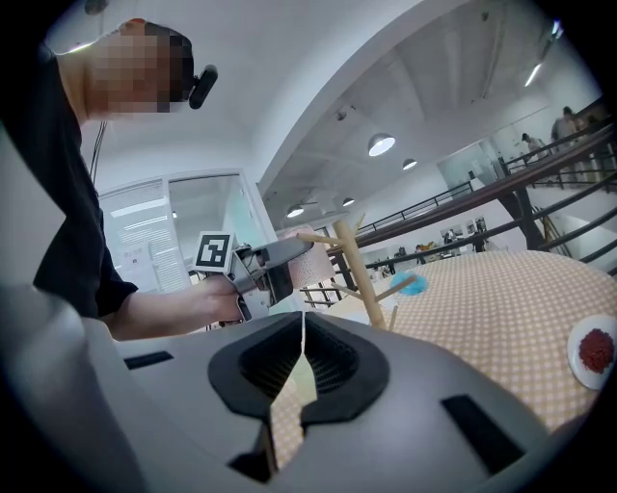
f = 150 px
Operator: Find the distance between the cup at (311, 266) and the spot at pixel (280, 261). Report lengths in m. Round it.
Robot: I'd say 0.06 metres.
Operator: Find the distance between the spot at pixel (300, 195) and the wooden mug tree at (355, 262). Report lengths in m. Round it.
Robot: I'd say 5.59 metres.
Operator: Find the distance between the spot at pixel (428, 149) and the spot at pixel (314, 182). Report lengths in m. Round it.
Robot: I'd say 4.58 metres.
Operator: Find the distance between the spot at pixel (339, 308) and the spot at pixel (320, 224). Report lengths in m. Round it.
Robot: I'd say 6.48 metres.
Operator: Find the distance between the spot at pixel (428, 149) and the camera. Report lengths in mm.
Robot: 3849 millimetres from the camera.
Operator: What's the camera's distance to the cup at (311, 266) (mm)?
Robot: The cup at (311, 266) sits about 261 millimetres away.
